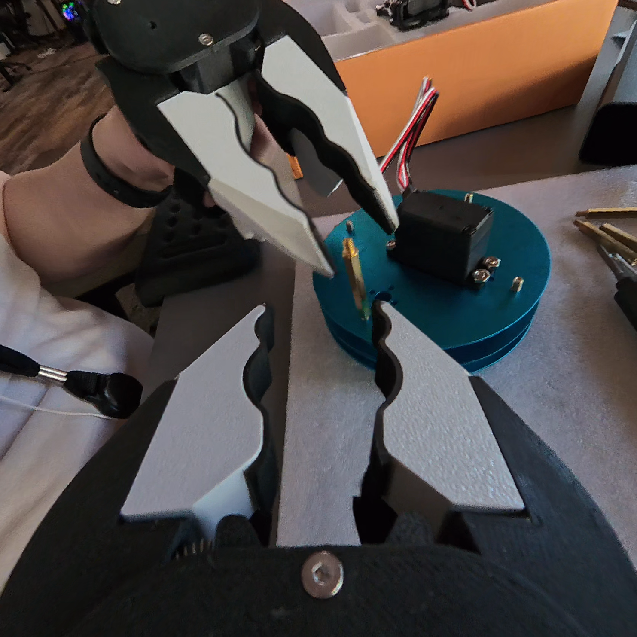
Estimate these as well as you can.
What's the distance from my viewpoint to pixel (89,13) (inches)?

6.3 inches

Could you estimate how far pixel (242,346) is from the camera (inches)?

4.1 inches

Now determine: pixel (33,409) or the upright brass standoff at (354,278), which is farther from the camera?

pixel (33,409)

Find the real distance, not the image one, between the upright brass standoff at (354,278) and pixel (108,387). (in inches)

7.2 inches

Give me the direct distance from pixel (440,606) to pixel (89,13). (in inches)

9.3 inches

Is pixel (419,99) at less than 13 inches from the camera? (Y/N)

Y

Does the camera see pixel (440,606) from a shorter distance than pixel (108,387)? (Y/N)

Y

Checking: how far is pixel (528,194) from my camera right now (inches)?

10.3 inches

